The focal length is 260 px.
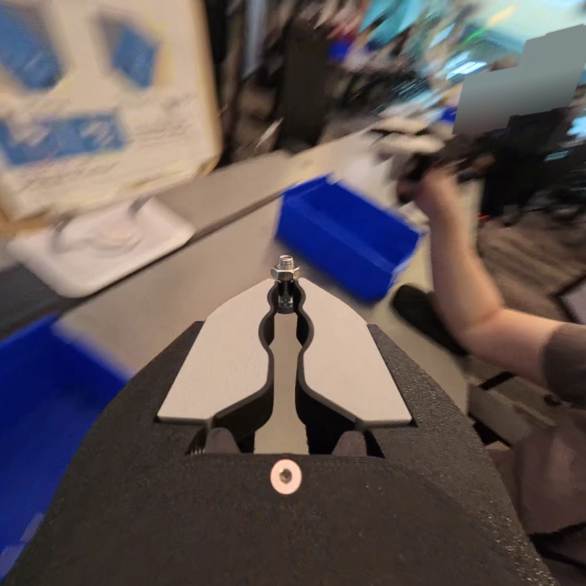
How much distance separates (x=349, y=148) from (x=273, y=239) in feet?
3.199

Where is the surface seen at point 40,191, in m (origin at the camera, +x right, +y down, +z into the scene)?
(-0.257, -0.103, 0.256)

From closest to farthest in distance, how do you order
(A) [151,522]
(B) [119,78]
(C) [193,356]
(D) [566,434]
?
1. (A) [151,522]
2. (C) [193,356]
3. (B) [119,78]
4. (D) [566,434]

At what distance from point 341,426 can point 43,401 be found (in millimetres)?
359

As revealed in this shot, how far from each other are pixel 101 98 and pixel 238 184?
42.5 cm

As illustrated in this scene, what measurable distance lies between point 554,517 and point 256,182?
2.743 ft

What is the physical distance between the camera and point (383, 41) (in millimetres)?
4328

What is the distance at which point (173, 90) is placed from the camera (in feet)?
1.152

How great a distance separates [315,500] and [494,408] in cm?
75.3

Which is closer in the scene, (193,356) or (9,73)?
(193,356)

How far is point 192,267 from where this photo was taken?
46.0cm

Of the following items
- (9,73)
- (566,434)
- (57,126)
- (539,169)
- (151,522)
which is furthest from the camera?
(539,169)

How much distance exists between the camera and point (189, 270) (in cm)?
45.5

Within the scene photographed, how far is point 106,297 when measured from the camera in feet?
1.225

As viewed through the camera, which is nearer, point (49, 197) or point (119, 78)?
point (49, 197)

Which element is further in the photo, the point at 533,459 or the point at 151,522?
the point at 533,459

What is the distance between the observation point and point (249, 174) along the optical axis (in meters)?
0.748

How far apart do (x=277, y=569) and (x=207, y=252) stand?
1.648 feet

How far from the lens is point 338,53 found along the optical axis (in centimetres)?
348.9

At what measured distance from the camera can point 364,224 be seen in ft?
2.200

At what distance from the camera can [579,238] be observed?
3893mm

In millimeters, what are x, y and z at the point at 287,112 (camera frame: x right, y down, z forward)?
(-33, -910, 1314)

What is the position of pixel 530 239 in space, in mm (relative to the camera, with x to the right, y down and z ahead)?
(2964, -663, 3290)
